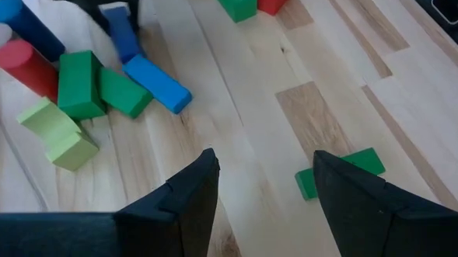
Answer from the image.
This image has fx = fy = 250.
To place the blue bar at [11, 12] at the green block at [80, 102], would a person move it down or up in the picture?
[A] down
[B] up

A

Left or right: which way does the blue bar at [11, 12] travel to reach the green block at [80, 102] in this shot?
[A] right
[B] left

A

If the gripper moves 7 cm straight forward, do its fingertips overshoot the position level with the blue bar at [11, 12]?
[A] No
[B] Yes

A

